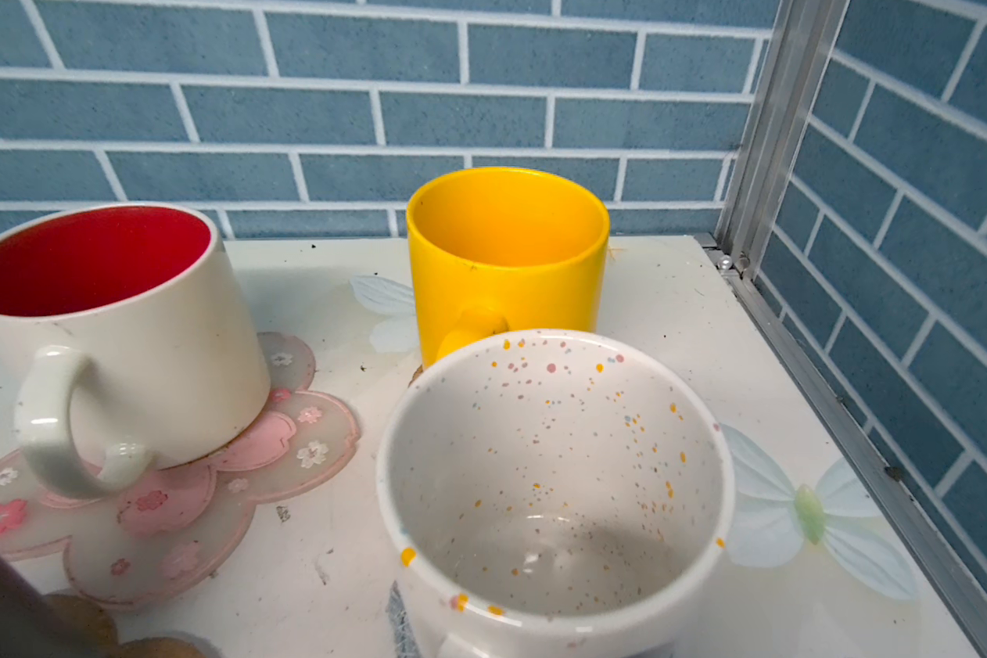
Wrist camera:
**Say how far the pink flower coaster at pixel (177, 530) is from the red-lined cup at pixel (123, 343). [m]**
The red-lined cup at pixel (123, 343) lies at a distance from the pink flower coaster at pixel (177, 530) of about 0.075 m.

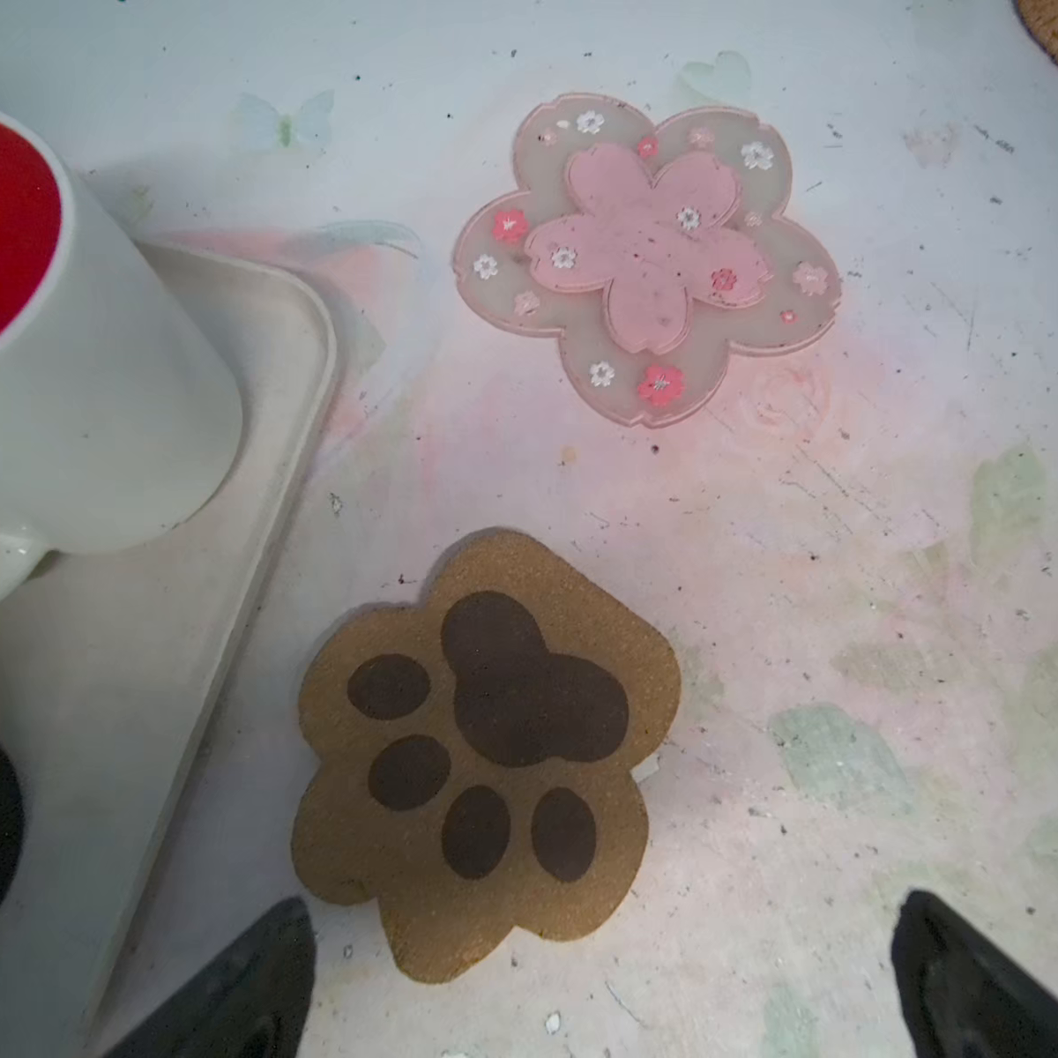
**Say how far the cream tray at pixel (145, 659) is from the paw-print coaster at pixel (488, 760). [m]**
The paw-print coaster at pixel (488, 760) lies at a distance from the cream tray at pixel (145, 659) of about 0.113 m.

